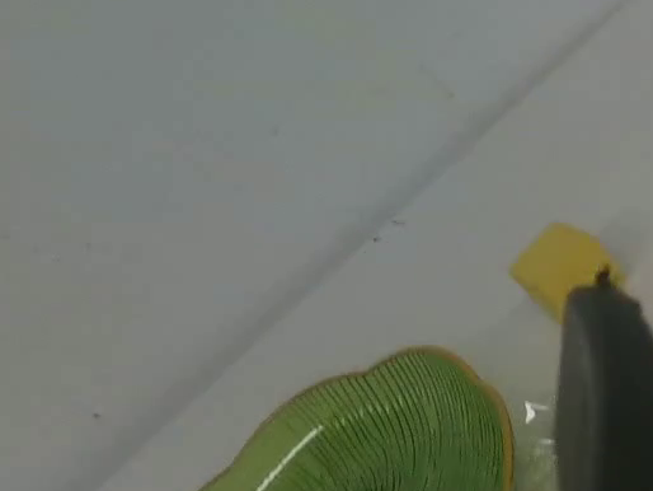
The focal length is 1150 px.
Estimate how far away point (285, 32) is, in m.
0.78
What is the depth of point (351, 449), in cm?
56.8
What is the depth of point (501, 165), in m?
0.74
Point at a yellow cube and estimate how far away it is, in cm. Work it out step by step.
Location: (558, 265)
Edge pixels: (534, 302), (600, 240)
Size in pixels = sqrt((600 - 534)^2 + (302 - 240)^2) = 91 px
True size ≈ 4.2 cm
Distance = focal length * true size / size in pixels = 1150 * 4.2 / 91 = 53.1 cm
